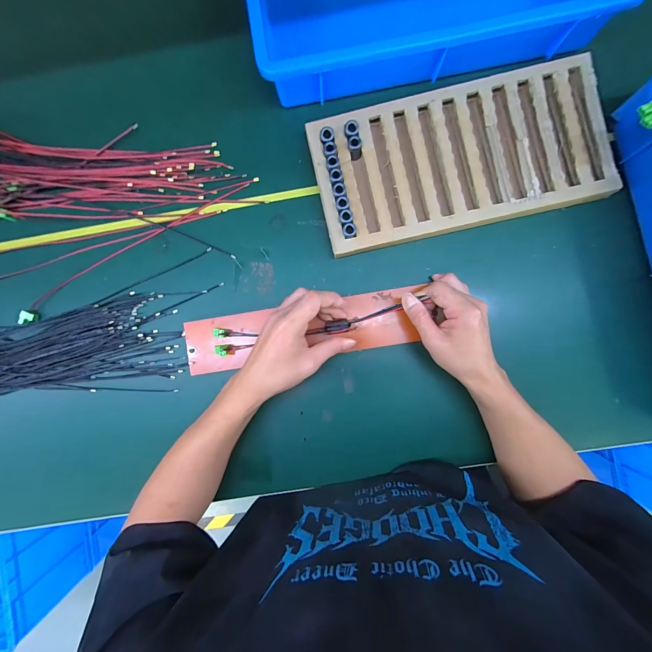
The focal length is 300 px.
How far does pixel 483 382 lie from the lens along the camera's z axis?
33.4 centimetres

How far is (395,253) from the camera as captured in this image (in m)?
0.392

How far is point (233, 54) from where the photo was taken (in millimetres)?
433

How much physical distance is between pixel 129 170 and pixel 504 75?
0.496 meters

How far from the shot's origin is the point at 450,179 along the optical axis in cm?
37.4

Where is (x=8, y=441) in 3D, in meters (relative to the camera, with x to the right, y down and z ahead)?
(-0.593, 0.215, 0.562)

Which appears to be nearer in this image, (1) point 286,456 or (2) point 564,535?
(2) point 564,535

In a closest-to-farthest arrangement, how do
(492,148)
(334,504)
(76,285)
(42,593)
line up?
1. (334,504)
2. (492,148)
3. (76,285)
4. (42,593)

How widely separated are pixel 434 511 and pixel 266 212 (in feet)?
1.315

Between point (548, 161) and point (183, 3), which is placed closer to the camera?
point (548, 161)

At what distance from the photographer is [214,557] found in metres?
0.310

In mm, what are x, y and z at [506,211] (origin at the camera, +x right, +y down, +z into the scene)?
(221, -140, 368)

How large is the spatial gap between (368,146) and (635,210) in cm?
33.8

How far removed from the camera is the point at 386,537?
27.3cm

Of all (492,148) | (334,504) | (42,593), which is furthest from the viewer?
(42,593)

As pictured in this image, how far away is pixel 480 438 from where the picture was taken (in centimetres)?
37.9

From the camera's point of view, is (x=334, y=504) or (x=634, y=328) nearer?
(x=334, y=504)

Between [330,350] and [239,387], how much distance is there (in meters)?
0.113

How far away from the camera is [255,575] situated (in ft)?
0.896

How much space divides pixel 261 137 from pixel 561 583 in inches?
21.71

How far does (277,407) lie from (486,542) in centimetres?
25.4

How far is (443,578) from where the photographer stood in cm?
22.2

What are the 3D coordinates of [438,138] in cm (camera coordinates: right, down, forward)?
(14.0, -23.3, 37.3)
